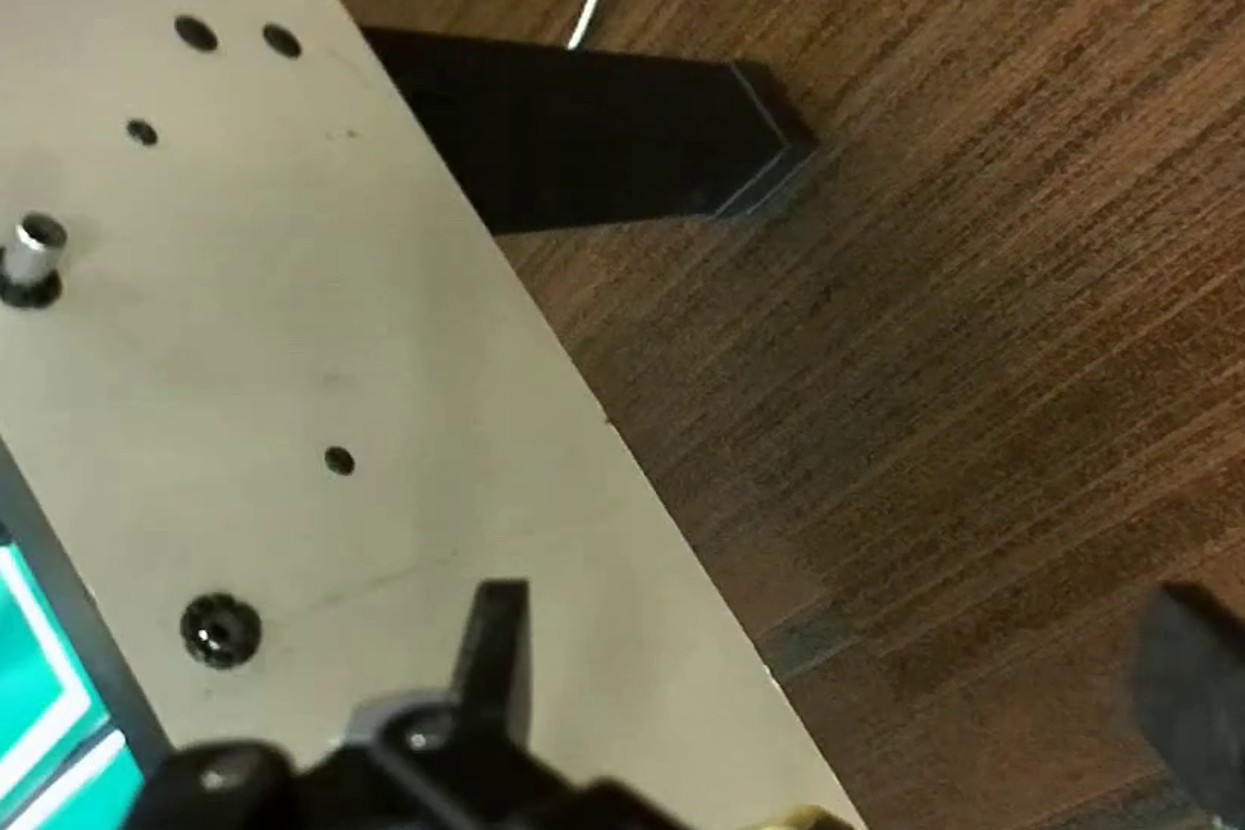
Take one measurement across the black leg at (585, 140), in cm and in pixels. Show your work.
Physical size ≈ 13.2 cm
Opposite edges: (579, 228), (593, 50)
Apparent size = √((593 − 579)² + (228 − 50)²) = 179 px
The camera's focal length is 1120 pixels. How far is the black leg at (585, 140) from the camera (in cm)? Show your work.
Depth = focal length × physical size / apparent size = 1120 × 13.2 / 179 = 82.6 cm
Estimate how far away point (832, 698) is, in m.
1.137
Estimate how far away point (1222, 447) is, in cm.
88.4
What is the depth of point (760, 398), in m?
1.105
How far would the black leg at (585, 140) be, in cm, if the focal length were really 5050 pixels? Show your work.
Depth = focal length × physical size / apparent size = 5050 × 13.2 / 179 = 372.4 cm
